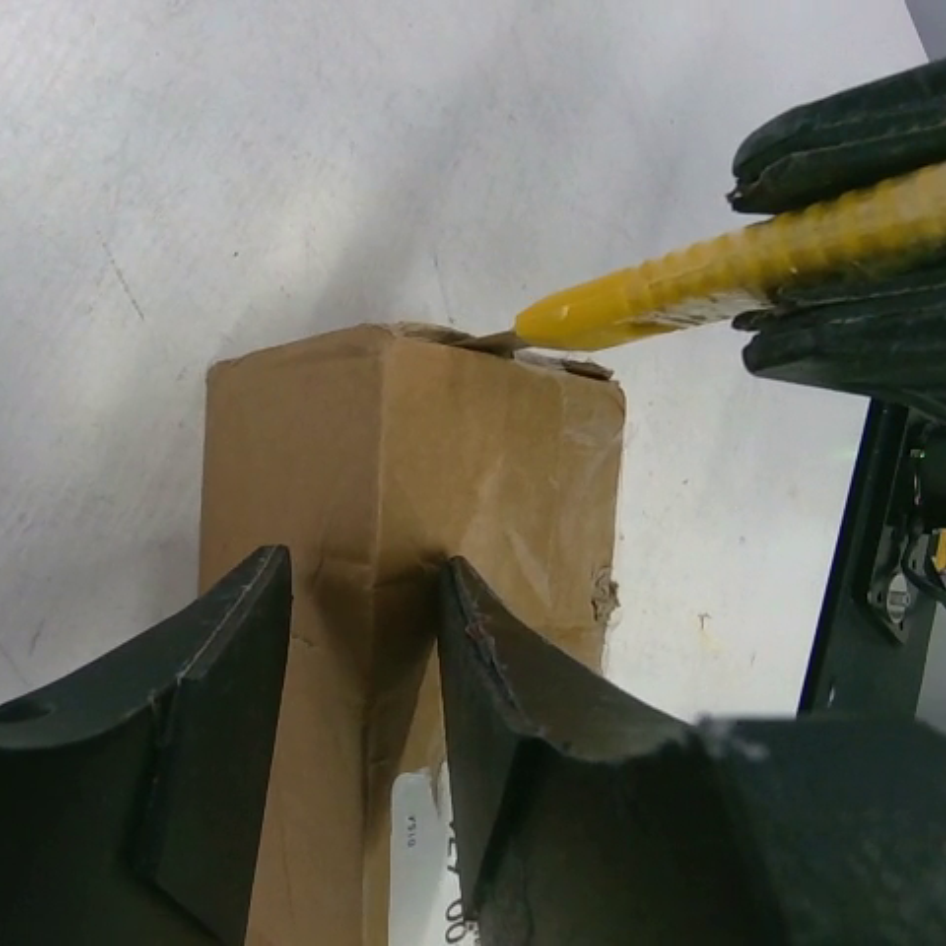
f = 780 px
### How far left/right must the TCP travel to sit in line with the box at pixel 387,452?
Right by 5 mm.

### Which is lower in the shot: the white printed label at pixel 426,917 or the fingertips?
The white printed label at pixel 426,917.

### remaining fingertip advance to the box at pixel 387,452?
7 mm.

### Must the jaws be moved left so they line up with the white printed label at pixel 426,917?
No.

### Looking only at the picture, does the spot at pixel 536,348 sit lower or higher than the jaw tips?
Higher.

